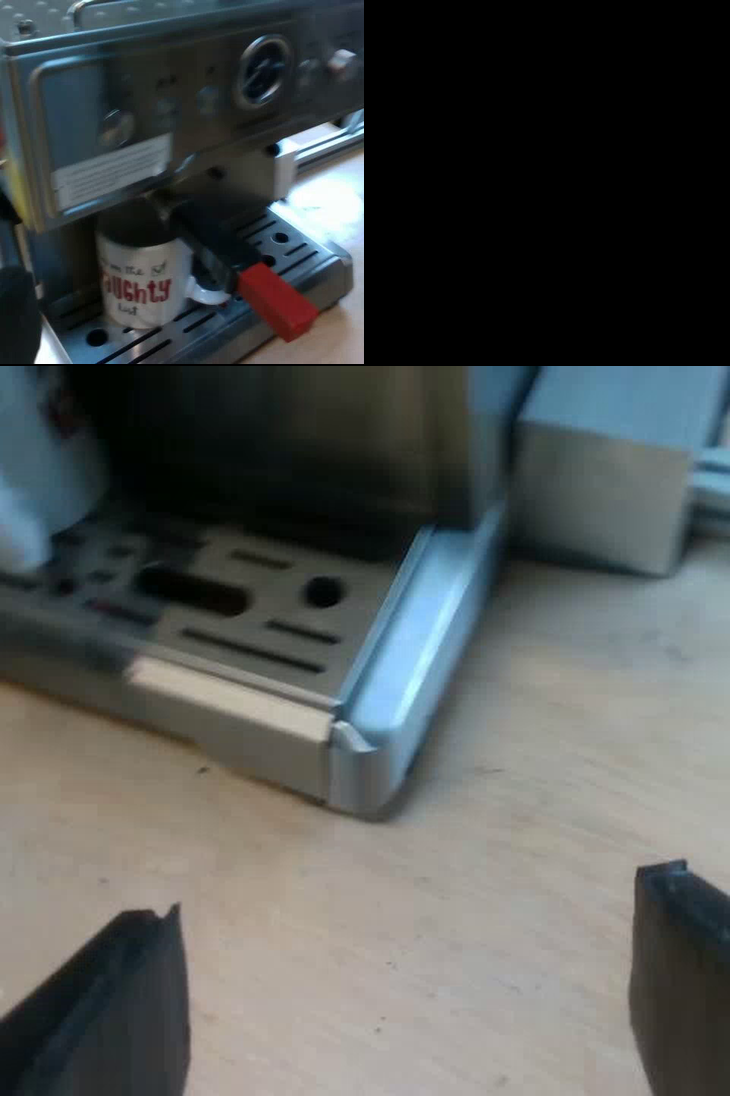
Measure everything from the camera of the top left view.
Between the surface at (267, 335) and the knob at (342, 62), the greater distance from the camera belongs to the surface at (267, 335).
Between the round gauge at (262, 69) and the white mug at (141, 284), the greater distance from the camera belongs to the white mug.
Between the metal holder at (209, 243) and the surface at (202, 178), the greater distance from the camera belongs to the surface at (202, 178).
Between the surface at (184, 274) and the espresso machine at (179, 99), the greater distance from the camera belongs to the surface at (184, 274).
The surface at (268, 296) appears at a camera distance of 25.3cm.
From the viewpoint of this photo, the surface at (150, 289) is 37.2cm away.
